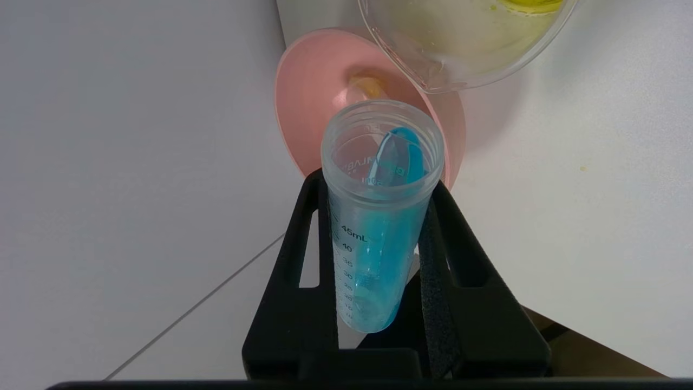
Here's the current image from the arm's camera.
**Question:** Tell me: the surface at (462,227) or the pink bowl at (313,87), which is nearer the camera?
**Answer:** The surface at (462,227)

**Question:** Range to the surface at (208,108) (cm)?
**Answer:** 29.8 cm

**Question:** Does the camera see the surface at (240,71) from a shorter distance than the surface at (264,278)? Write 1 for yes and 0 for no.
**Answer:** 1

**Question:** Distance of the surface at (278,168) from the lens (cm)?
**Answer:** 38.4 cm

**Question:** How far is the pink bowl at (313,87) to the surface at (278,168) (cm)?
**Answer:** 13.1 cm

**Question:** please estimate depth for the surface at (433,24)
In cm, please.
**Answer:** 23.4 cm

**Question:** Looking at this photo, what's the depth of the surface at (588,278) (cm)?
**Answer:** 26.5 cm

**Question:** Give the 3D distance separating the surface at (588,278) and the surface at (433,24). In cm, please.
**Answer:** 22.1 cm

